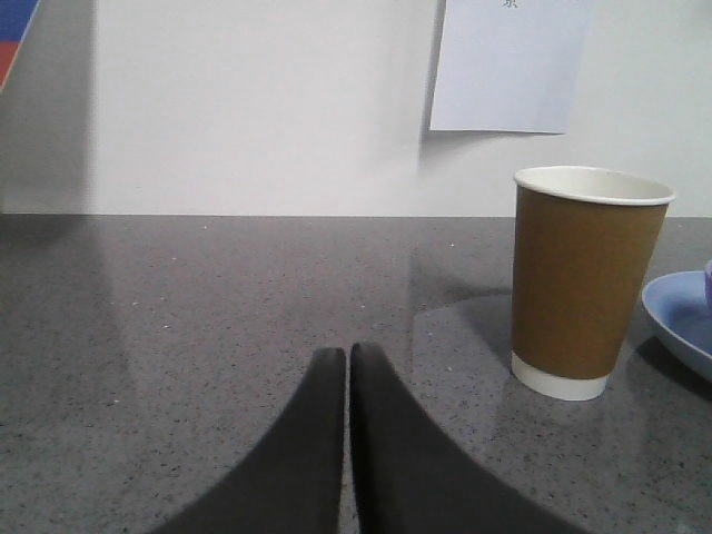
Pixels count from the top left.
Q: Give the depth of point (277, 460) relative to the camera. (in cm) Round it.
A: 7 cm
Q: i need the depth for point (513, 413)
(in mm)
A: 323 mm
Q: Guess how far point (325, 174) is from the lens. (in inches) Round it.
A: 27 in
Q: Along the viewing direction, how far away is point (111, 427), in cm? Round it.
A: 30 cm
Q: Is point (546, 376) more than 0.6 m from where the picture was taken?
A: No
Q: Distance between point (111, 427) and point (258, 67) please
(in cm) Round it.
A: 46 cm
